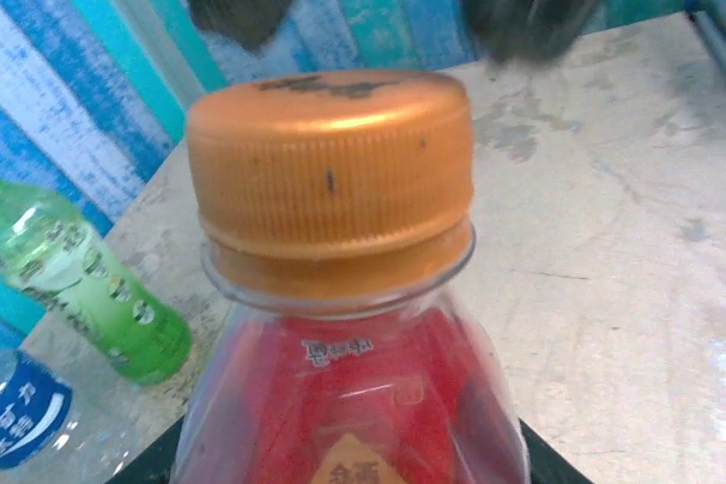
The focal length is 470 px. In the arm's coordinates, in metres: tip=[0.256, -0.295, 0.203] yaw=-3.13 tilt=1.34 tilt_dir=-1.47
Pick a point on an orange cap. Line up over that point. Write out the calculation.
Orange cap: pixel (331, 179)
Going straight down, the gripper lands: below the picture
Offset right in the picture ≈ 0.024 m
Offset up in the picture ≈ -0.016 m (measured parallel to the ground, though from here the point appears above the landing spot)
Picture right, in the arm's axes = (cos(yaw), sin(yaw)) = (cos(-3.13), sin(-3.13)) = (-1.000, -0.012)
Picture up, in the arm's axes = (-sin(yaw), cos(yaw)) = (0.012, -1.000)
Move = offset right · picture right + offset up · picture up = 0.024 · (-1.000, -0.012) + (-0.016) · (0.012, -1.000) = (-0.024, 0.016) m
Target = tip + move = (0.256, -0.295) + (-0.024, 0.016) = (0.232, -0.279) m
Distance to move = √((-0.024)² + 0.016²) = 0.029 m
Lined up before the move (within 0.02 m)? 0.029 ≥ 0.02, so no
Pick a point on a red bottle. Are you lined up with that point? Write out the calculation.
Red bottle: pixel (349, 436)
Going straight down, the gripper lands: below the picture
Offset right in the picture ≈ 0.015 m
Offset up in the picture ≈ -0.025 m (measured parallel to the ground, though from here the point appears above the landing spot)
Picture right, in the arm's axes = (cos(yaw), sin(yaw)) = (cos(-3.13), sin(-3.13)) = (-1.000, -0.012)
Picture up, in the arm's axes = (-sin(yaw), cos(yaw)) = (0.012, -1.000)
Move = offset right · picture right + offset up · picture up = 0.015 · (-1.000, -0.012) + (-0.025) · (0.012, -1.000) = (-0.015, 0.025) m
Target = tip + move = (0.256, -0.295) + (-0.015, 0.025) = (0.241, -0.270) m
Distance to move = √((-0.015)² + 0.025²) = 0.029 m
Lined up (within 0.02 m)? 0.029 ≥ 0.02, so no
